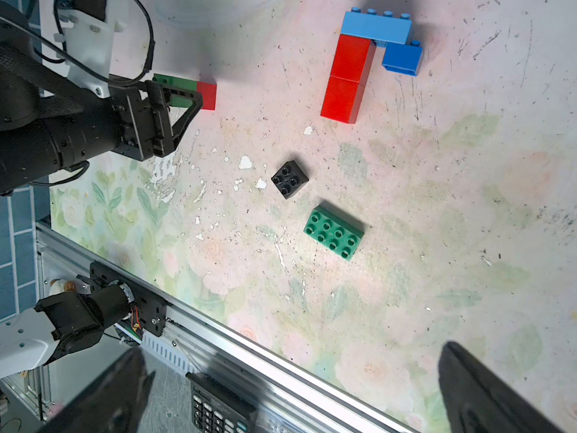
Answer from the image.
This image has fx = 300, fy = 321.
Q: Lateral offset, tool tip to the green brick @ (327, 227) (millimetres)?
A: right by 46
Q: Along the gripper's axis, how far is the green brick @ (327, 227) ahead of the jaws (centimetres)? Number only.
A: 23
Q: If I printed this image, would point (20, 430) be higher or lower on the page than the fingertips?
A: lower
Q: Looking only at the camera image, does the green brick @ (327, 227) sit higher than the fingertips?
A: yes
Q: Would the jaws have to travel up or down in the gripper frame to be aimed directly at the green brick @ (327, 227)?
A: down
